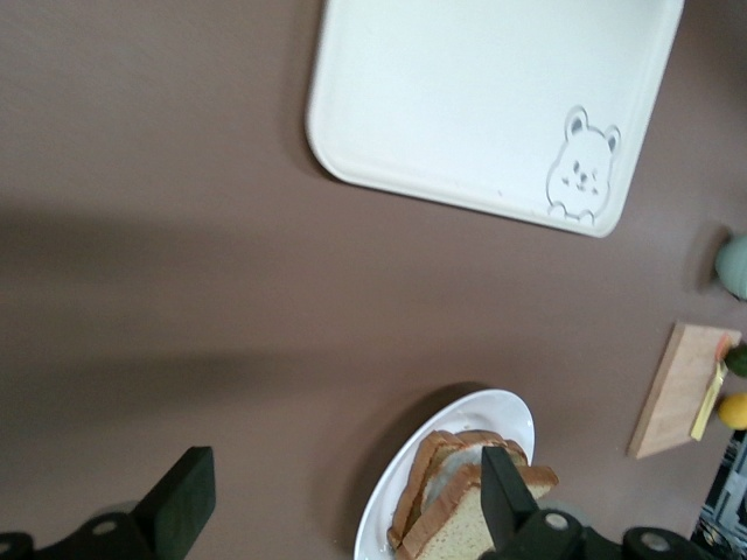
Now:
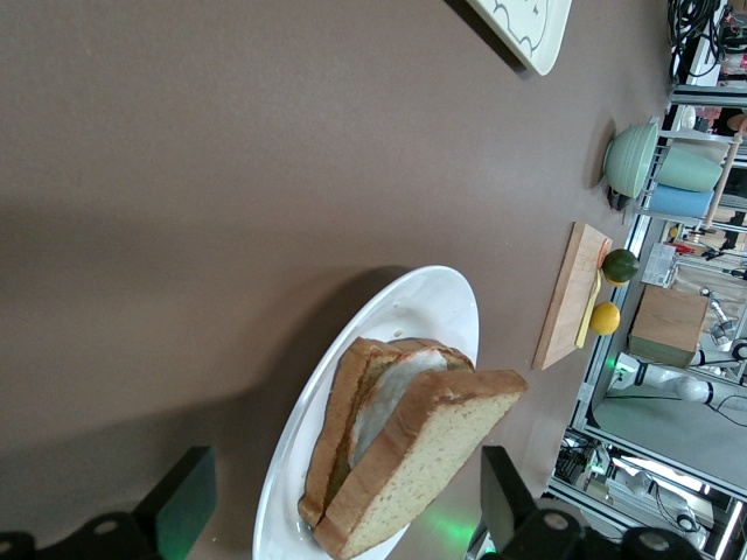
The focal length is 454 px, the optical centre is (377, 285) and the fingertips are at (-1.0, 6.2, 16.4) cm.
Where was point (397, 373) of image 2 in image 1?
[457, 458]
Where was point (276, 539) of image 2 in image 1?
[368, 551]
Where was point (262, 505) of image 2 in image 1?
[361, 525]
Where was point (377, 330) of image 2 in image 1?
[451, 424]
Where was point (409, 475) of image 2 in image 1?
[457, 528]
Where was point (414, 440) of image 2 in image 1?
[456, 506]
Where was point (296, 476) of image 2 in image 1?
[387, 513]
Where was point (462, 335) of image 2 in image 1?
[519, 431]
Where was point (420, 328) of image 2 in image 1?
[485, 424]
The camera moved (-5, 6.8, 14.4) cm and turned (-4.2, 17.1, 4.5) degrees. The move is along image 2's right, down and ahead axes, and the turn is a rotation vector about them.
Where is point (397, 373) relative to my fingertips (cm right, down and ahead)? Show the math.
Same point in image 1: (457, 458)
Lens distortion: small
Corrected for the turn = (457, 458) rotated by (4.2, -17.1, -4.5) degrees = (332, 418)
Shift in x = 332 − 397 = -65 px
Pixels from centre = 332 − 377 = -45 px
Depth = (focal length × move right − pixels from centre × move ahead) ÷ shift = (454 × (-5) − (-45) × 14.4) ÷ (-65) = (-2270 − (-648)) ÷ (-65) = -1622 ÷ (-65) = 25.0 cm
Right of the camera = (x − centre x) × depth ÷ focal length = (397 − 377) × 25.0 ÷ 454 = 1.1 cm
Down from the camera = (y − centre y) × depth ÷ focal length = (373 − 285) × 25.0 ÷ 454 = 4.8 cm
From the fingertips = (right, down, depth) − fingertips = (1.1, 4.8, 25.0) − (-1.0, 6.2, 16.4) = (2.1, -1.4, 8.6) cm
Would the fingertips close on that exact spot? no
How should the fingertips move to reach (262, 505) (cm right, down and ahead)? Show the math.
Same point in image 1: (361, 525)
Lens distortion: small, but there's too little parallax to triangulate reliably
Depth ≈ 16.6 cm
Right of the camera = (x − centre x) × depth ÷ focal length = (262 − 377) × 16.6 ÷ 454 = -4.2 cm
Down from the camera = (y − centre y) × depth ÷ focal length = (505 − 285) × 16.6 ÷ 454 = 8.0 cm
From the fingertips = (right, down, depth) − fingertips = (-4.2, 8.0, 16.6) − (-1.0, 6.2, 16.4) = (-3.2, 1.8, 0.2) cm
Would the fingertips close on that exact spot? no
